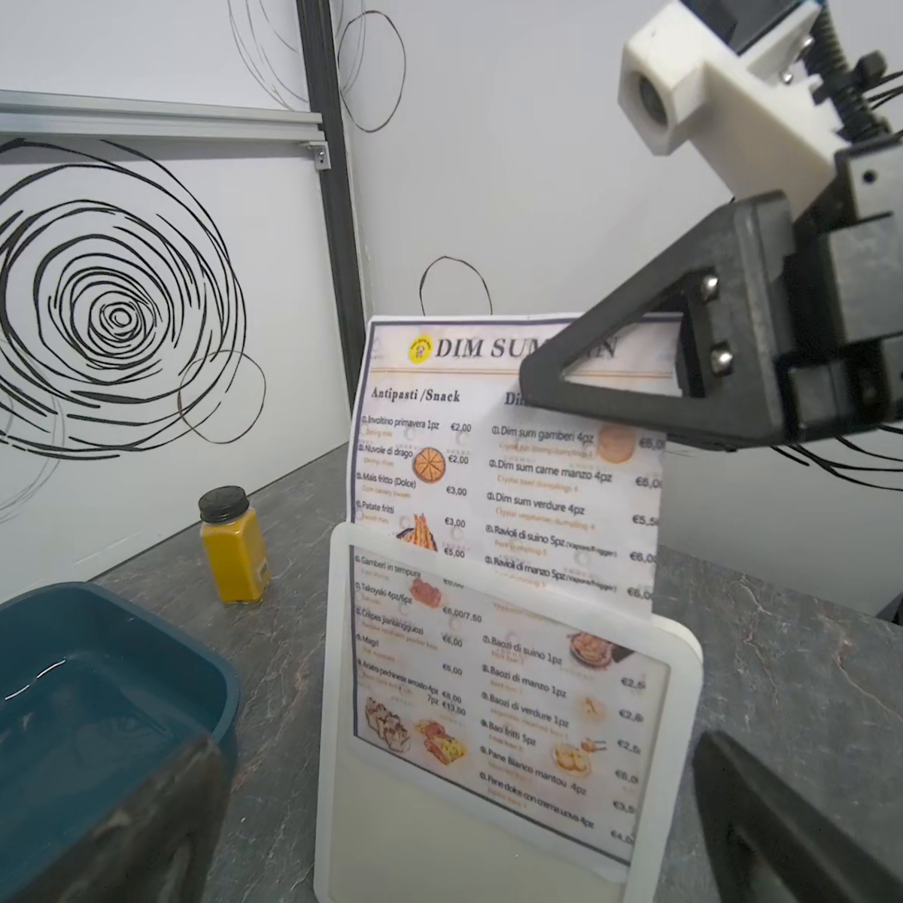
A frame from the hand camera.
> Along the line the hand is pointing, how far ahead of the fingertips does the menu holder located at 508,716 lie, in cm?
About 8.0 cm along the axis.
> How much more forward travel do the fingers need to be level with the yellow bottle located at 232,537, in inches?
Something like 12.9 in.
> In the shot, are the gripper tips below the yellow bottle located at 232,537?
Yes.
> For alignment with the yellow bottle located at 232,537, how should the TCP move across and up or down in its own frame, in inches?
It's 8.2 in to the left and 7.4 in down.
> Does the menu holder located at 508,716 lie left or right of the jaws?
My answer: right.
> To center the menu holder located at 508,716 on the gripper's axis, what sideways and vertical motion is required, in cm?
In the gripper frame, pointing the fingers straight at the menu holder located at 508,716 calls for a shift of 2.2 cm to the right and 9.8 cm down.
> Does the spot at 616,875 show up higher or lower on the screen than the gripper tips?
In the frame, the spot at 616,875 appears lower than the gripper tips.
